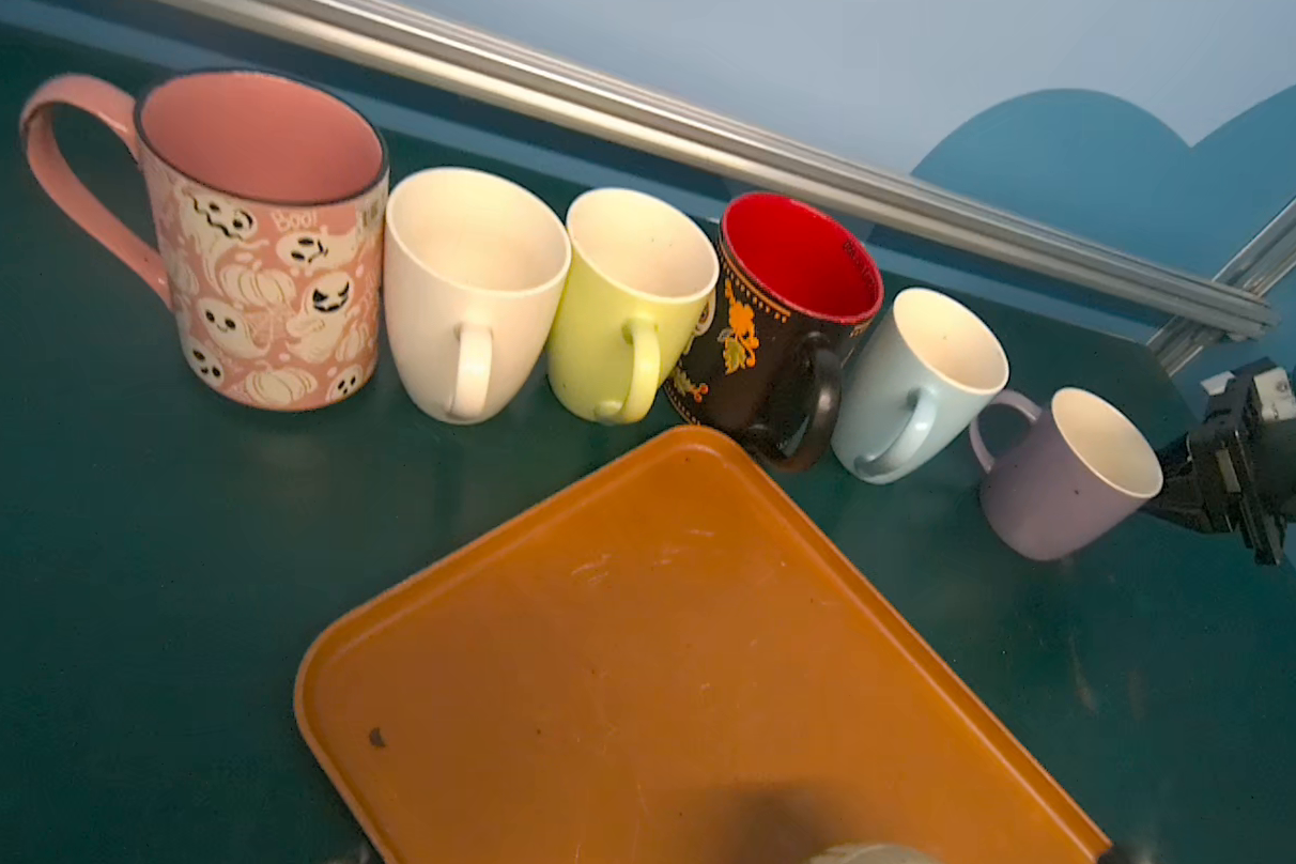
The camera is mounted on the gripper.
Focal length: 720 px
Query: Would the mug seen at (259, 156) sit on the left once the photo is rotated through 180 degrees?
Result: no
Query: Suppose I flip the picture like a mirror. Where does the mug land relative to the white cup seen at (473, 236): right or left?
Result: right
